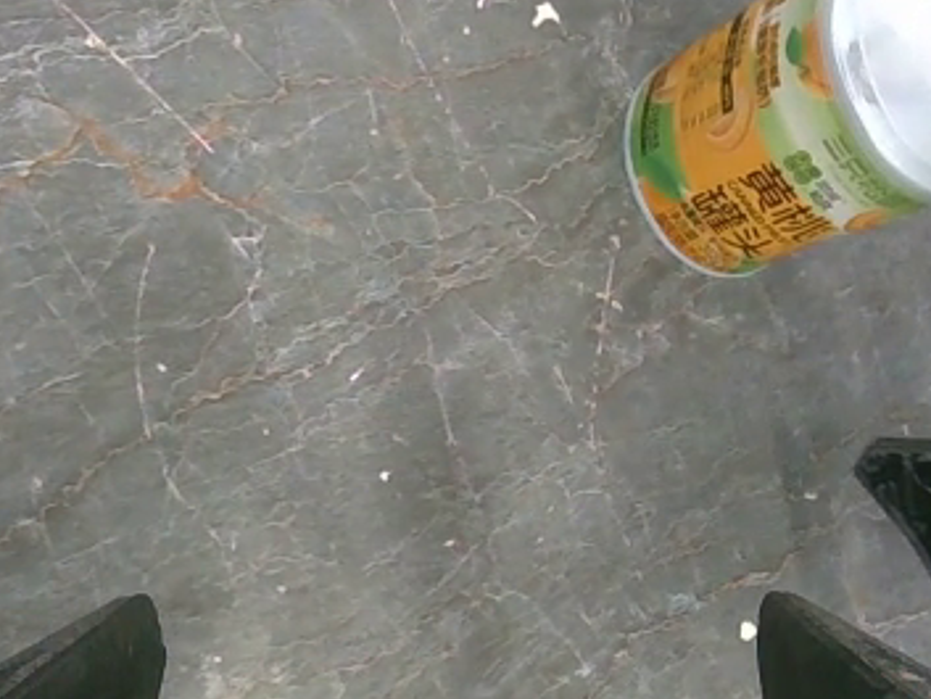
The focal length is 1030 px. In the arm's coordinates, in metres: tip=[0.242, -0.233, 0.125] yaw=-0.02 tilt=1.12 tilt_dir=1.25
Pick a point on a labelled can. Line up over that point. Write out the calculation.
Labelled can: pixel (855, 104)
Going straight down, the gripper lands at: (216, 633)
Gap right in the picture ~ 0.131 m
Gap up in the picture ~ 0.129 m
Picture right, in the arm's axes = (cos(yaw), sin(yaw)) = (cos(-0.02), sin(-0.02)) = (1.000, -0.020)
Picture up, in the arm's axes = (-sin(yaw), cos(yaw)) = (0.020, 1.000)
Move = gap right * picture right + gap up * picture up = 0.131 * (1.000, -0.020) + 0.129 * (0.020, 1.000) = (0.134, 0.126) m
Target = tip + move = (0.242, -0.233) + (0.134, 0.126) = (0.376, -0.107) m
Length of the move = sqrt(0.134**2 + 0.126**2) = 0.184 m
Lined up to begin with (within 0.02 m)? 0.184 >= 0.02, so no
